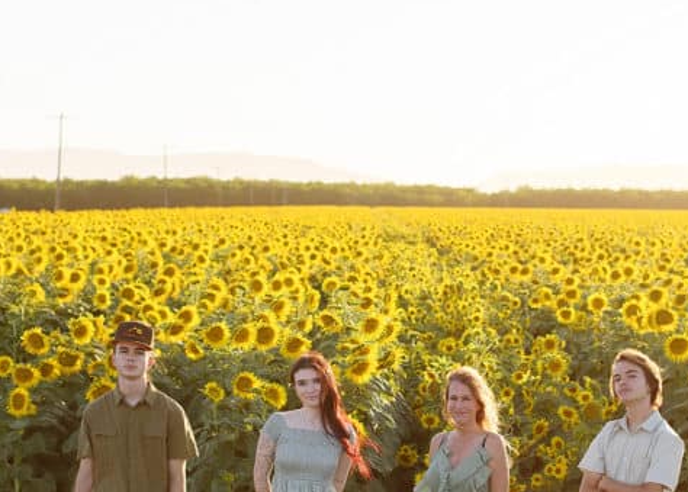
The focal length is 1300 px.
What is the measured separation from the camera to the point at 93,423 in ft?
19.5

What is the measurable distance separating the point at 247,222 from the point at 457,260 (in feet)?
27.5

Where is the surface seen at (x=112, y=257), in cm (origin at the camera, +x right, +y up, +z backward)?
(-243, -12, -1368)

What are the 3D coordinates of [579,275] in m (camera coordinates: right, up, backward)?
(2.48, -0.31, -13.58)

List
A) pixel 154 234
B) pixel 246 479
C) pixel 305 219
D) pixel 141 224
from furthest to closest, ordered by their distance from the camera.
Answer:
pixel 305 219 > pixel 141 224 > pixel 154 234 > pixel 246 479

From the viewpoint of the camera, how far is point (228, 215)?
110 ft

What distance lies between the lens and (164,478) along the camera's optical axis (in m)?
5.95

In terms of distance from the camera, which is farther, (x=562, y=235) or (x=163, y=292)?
(x=562, y=235)

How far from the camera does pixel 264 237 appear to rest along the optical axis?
1989 centimetres

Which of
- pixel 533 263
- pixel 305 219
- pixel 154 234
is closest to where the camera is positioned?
pixel 533 263

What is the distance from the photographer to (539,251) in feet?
54.9

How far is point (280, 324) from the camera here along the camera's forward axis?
895 cm

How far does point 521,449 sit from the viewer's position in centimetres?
849

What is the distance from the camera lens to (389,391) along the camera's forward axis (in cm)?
856

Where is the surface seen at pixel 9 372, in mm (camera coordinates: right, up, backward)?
(-2151, -813, -8358)

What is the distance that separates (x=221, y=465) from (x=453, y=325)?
4.46m

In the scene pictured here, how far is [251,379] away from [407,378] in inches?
102

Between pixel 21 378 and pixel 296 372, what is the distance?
10.1 ft

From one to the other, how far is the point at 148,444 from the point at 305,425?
0.73 m

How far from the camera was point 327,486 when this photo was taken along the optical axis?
5874 mm

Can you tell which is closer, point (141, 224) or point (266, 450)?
point (266, 450)

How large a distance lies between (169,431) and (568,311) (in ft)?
17.3

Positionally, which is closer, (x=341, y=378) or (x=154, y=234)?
(x=341, y=378)
